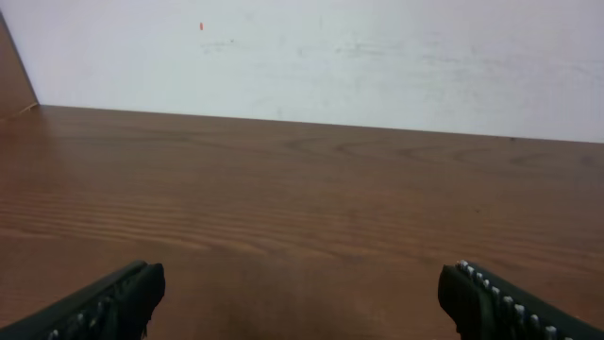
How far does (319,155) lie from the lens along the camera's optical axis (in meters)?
0.505

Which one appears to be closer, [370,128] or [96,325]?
[96,325]

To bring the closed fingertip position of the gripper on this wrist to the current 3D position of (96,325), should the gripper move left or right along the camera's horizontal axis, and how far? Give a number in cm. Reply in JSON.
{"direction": "left", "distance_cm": 4.7}

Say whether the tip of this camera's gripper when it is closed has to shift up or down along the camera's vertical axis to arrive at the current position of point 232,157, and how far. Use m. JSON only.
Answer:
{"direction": "up", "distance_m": 0.055}

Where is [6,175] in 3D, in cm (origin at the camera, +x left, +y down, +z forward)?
(39.9, 0.6, 40.6)

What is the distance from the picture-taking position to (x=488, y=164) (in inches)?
20.35

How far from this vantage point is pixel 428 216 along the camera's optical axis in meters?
0.388

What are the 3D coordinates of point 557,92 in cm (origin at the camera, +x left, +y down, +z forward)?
(-48.1, -14.9, 57.6)

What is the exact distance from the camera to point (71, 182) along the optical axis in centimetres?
40.1

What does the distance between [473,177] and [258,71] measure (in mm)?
412

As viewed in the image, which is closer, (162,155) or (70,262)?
(70,262)

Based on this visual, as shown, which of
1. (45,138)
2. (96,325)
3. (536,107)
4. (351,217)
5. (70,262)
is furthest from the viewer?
(536,107)

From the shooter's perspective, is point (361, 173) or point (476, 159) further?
point (476, 159)

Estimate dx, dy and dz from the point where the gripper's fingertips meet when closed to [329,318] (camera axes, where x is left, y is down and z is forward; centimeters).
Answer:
(-2.3, 9.4, 16.8)

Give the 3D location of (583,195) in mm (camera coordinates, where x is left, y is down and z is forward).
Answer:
(-417, 38, 453)

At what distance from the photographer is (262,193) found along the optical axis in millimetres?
409

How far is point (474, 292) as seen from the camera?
8.3 centimetres

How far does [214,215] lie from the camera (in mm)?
365

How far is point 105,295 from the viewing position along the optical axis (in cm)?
7.3

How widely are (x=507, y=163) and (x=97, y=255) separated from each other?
0.606 metres

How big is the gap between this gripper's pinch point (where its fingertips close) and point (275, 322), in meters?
0.189

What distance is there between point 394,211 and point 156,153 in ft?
1.204

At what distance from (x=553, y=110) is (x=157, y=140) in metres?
0.744

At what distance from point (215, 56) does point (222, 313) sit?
0.455 metres

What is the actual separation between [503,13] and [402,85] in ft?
0.637

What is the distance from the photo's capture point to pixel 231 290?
0.922ft

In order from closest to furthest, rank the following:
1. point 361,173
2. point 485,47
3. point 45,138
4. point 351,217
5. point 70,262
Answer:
point 70,262
point 351,217
point 361,173
point 45,138
point 485,47
